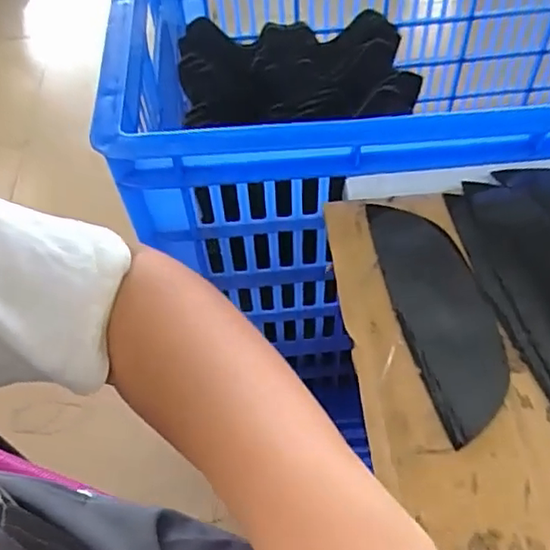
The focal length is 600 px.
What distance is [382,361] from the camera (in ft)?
0.962

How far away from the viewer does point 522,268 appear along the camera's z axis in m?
0.318

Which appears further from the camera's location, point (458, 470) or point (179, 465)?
point (179, 465)

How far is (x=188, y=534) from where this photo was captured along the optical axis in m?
0.426

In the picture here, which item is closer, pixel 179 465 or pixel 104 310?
pixel 104 310

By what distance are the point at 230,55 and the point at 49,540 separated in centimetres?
62.1

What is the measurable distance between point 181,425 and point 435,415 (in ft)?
0.390

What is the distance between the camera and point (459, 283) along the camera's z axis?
31.6cm

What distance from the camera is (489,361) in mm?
293

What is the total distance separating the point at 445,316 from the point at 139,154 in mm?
203

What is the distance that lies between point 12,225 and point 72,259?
29 mm

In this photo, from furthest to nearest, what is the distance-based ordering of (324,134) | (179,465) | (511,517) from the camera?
1. (179,465)
2. (324,134)
3. (511,517)

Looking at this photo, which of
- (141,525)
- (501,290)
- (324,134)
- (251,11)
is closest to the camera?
(501,290)

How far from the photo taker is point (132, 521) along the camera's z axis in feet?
1.330

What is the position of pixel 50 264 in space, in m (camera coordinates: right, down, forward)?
(-0.098, -0.005, 0.262)

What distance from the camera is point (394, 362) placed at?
29.3 centimetres

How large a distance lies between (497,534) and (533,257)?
14.7 centimetres

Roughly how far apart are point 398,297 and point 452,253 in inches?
1.58

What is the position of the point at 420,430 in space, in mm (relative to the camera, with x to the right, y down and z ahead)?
(67, 72, 274)

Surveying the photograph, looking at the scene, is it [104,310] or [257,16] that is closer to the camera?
[104,310]

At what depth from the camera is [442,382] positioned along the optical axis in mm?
288

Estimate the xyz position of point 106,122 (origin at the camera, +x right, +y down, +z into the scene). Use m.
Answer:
(-0.103, -0.093, 0.370)

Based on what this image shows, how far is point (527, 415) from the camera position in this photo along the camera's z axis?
27.7cm
